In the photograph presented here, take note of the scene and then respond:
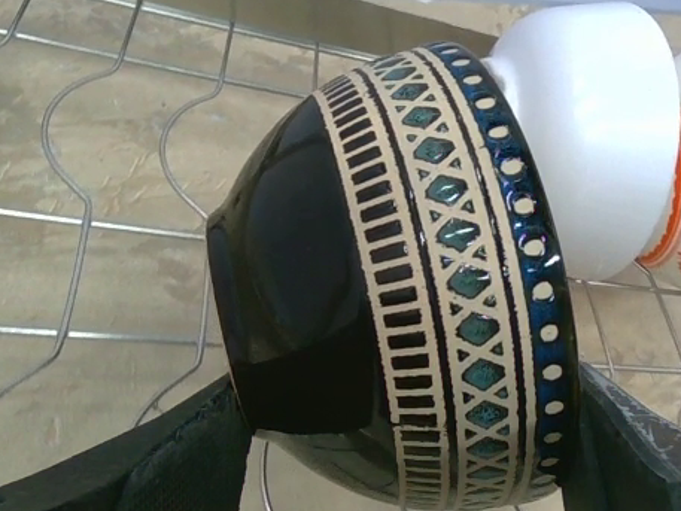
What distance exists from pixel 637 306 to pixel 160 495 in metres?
0.292

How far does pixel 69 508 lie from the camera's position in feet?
0.256

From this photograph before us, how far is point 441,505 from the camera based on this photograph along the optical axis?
0.387ft

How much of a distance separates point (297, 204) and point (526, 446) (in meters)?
0.056

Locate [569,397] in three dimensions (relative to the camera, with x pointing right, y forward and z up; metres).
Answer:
(0.039, 0.104, -0.024)

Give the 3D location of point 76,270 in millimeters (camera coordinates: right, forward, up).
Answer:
(-98, 262, -6)

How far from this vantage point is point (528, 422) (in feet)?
0.336

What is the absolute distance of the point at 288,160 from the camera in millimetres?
116

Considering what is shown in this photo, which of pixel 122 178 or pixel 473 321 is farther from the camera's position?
pixel 122 178

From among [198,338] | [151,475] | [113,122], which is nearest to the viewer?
[151,475]

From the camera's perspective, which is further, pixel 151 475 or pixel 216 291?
pixel 216 291

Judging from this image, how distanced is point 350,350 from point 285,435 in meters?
0.027

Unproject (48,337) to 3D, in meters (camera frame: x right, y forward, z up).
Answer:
(-0.102, 0.248, -0.030)

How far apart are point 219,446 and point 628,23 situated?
7.13 inches

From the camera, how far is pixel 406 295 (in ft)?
0.326

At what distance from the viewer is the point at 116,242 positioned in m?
0.278

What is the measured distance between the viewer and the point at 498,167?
0.333ft

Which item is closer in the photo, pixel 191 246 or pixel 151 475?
pixel 151 475

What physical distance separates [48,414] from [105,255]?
68 mm

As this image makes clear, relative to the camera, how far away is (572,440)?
109mm

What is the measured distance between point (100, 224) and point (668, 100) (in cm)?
21.7

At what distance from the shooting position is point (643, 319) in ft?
1.048

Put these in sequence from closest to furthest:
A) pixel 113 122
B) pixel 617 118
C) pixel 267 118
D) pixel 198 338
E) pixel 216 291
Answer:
pixel 216 291 → pixel 617 118 → pixel 198 338 → pixel 113 122 → pixel 267 118
